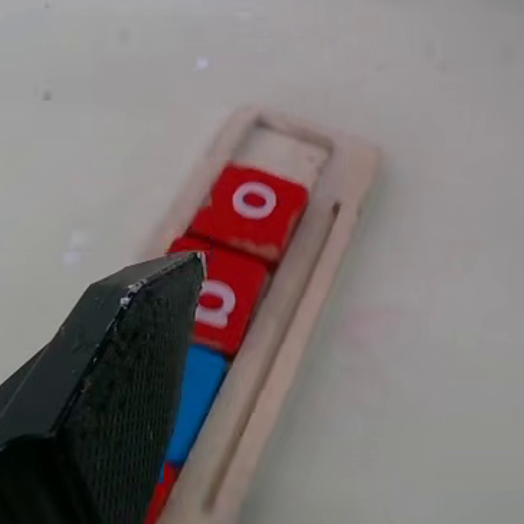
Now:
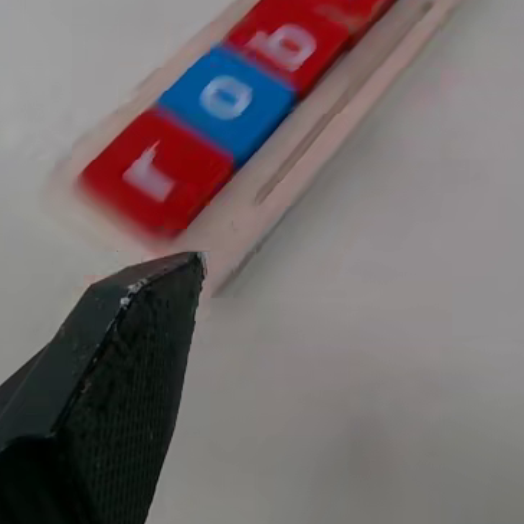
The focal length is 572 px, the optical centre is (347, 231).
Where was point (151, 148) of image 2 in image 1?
hidden
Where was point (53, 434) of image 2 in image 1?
on the gripper
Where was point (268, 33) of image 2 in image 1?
hidden
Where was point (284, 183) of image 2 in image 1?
[236, 468]
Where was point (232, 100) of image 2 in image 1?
hidden
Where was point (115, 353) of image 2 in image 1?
on the gripper
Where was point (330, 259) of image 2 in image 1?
out of view
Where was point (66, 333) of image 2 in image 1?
on the gripper
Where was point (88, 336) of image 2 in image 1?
on the gripper
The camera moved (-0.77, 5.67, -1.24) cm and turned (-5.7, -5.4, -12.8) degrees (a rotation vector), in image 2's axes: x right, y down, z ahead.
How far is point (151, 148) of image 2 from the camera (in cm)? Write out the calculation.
In image 1: hidden, so can't triangulate
Estimated depth ≈ 16.4 cm
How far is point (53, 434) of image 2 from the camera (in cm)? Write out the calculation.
In image 1: it moves with the camera, so can't triangulate
Estimated depth ≈ 5.5 cm
